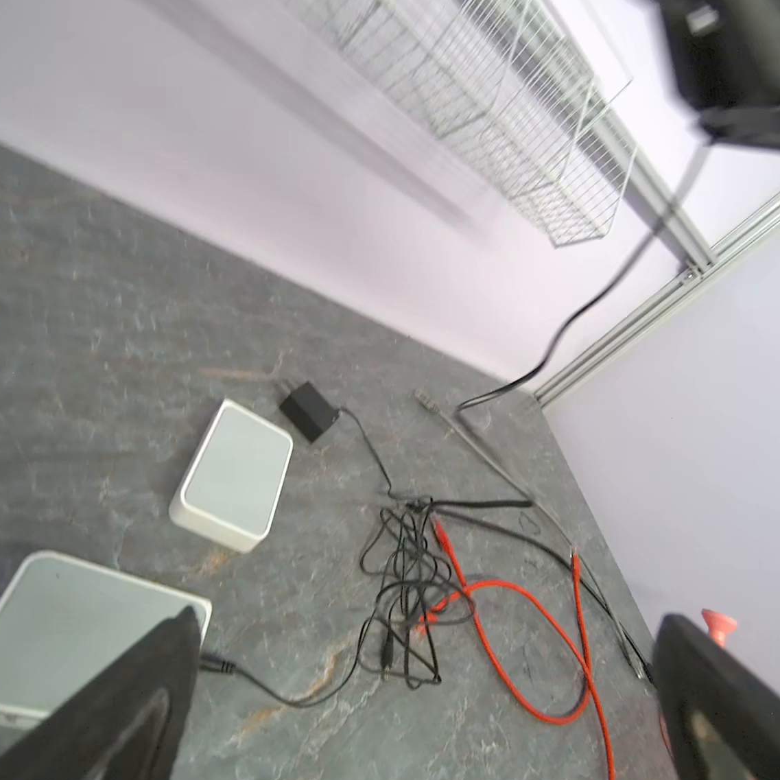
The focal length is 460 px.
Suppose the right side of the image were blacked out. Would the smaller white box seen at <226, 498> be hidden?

no

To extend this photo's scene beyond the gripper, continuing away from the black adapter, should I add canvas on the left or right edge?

right

